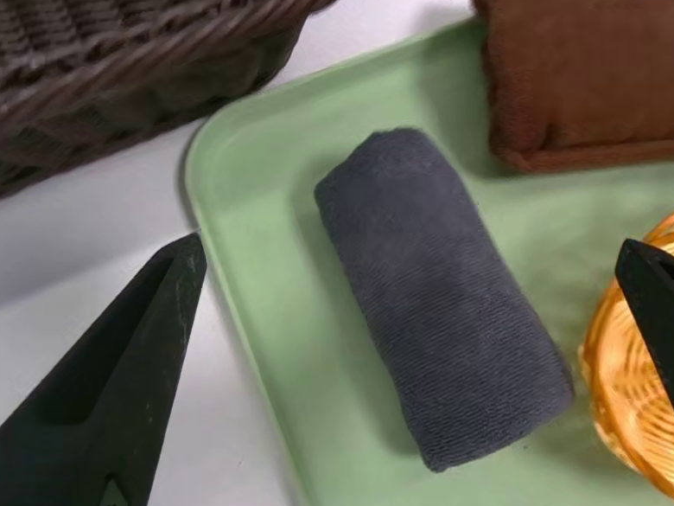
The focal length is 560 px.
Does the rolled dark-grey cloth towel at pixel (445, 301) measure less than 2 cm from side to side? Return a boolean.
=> false
